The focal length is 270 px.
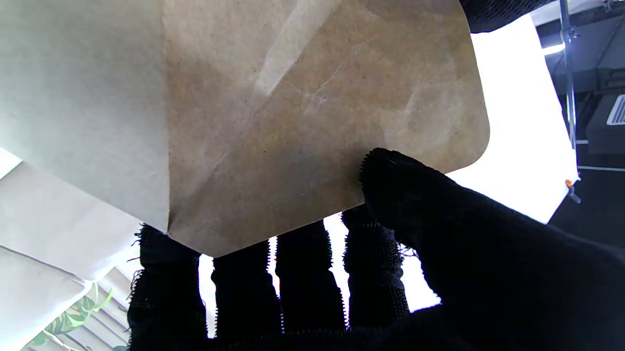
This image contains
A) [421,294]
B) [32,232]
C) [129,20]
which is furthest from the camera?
[421,294]

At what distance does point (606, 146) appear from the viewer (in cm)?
239.7

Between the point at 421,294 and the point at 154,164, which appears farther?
the point at 421,294

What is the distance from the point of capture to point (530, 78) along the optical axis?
0.863 meters

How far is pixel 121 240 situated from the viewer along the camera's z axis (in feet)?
1.481

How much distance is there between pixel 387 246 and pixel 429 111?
5.8 cm

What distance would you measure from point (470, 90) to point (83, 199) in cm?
54.5

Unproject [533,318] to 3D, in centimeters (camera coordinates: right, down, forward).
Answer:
(3.6, 2.3, 4.2)

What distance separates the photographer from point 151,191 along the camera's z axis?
0.255 ft

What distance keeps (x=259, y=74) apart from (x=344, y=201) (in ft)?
0.176

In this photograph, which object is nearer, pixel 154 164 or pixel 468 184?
pixel 154 164

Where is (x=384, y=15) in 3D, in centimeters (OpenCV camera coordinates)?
(2.8, -5.8, 9.7)

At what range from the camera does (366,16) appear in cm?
9.5

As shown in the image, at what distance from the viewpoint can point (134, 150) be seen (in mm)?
72

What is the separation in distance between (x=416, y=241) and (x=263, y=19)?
0.247ft

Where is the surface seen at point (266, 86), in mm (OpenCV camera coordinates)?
(-13, -28, 85)

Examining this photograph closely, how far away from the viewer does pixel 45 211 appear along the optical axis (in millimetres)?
418

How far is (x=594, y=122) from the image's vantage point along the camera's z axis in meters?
2.446

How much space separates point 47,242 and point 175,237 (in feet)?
1.688

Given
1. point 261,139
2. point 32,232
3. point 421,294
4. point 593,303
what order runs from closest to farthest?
point 593,303 → point 261,139 → point 32,232 → point 421,294

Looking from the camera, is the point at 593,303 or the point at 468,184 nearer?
the point at 593,303

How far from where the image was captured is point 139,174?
75mm

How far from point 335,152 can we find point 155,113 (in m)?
0.058
